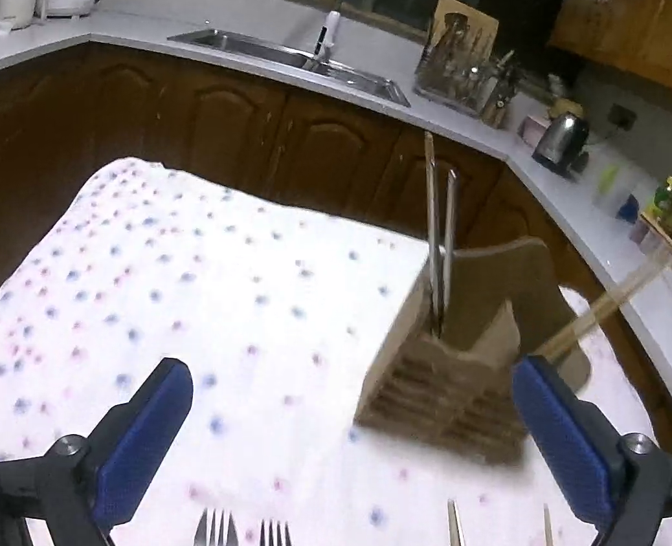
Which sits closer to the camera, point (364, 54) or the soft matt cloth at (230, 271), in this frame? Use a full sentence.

Of point (364, 54) and the soft matt cloth at (230, 271), the shallower in depth is the soft matt cloth at (230, 271).

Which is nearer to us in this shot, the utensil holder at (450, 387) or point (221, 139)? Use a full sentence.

Comparing the utensil holder at (450, 387) and point (221, 139), the smaller distance from the camera belongs to the utensil holder at (450, 387).

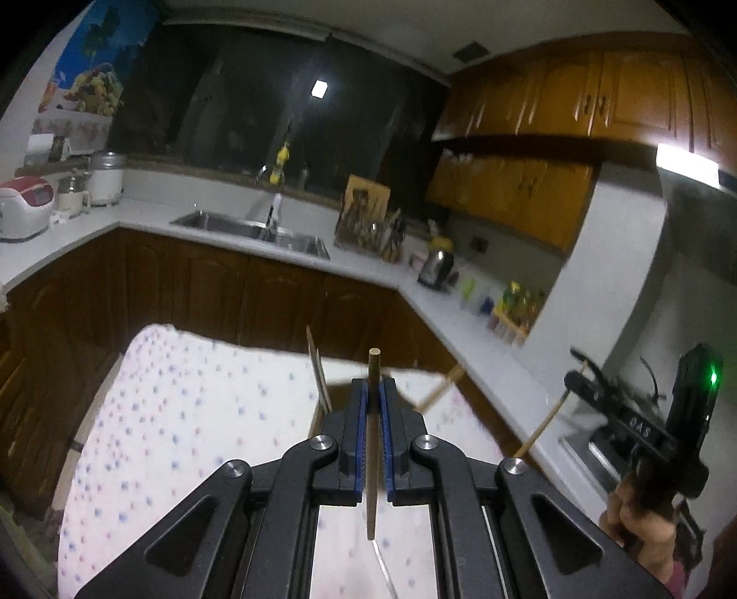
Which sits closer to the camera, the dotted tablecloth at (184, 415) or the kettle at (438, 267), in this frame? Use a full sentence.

Of the dotted tablecloth at (184, 415) and the kettle at (438, 267), the shallower in depth is the dotted tablecloth.

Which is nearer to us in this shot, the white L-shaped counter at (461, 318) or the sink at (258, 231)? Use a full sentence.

Comparing the white L-shaped counter at (461, 318) and the sink at (258, 231), the smaller distance from the camera belongs to the white L-shaped counter.

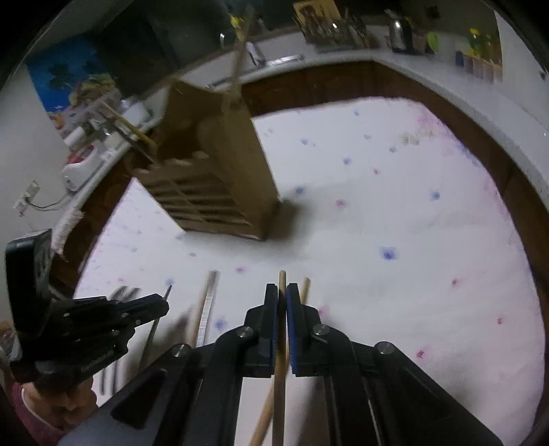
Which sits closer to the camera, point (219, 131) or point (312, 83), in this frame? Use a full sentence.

Of point (219, 131) and point (312, 83), the shallower in depth is point (219, 131).

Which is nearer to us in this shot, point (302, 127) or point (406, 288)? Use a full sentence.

Comparing point (302, 127) and point (406, 288), the smaller distance from the camera belongs to point (406, 288).

